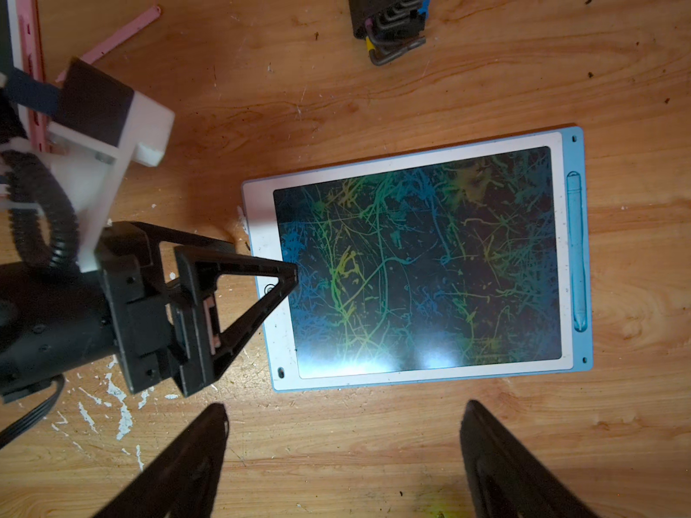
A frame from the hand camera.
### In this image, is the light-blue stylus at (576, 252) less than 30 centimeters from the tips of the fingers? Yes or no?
yes

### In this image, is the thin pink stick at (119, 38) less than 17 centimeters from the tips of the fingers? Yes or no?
no

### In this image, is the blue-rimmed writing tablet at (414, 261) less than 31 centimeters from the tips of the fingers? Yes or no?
yes

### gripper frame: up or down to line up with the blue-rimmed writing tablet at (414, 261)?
down

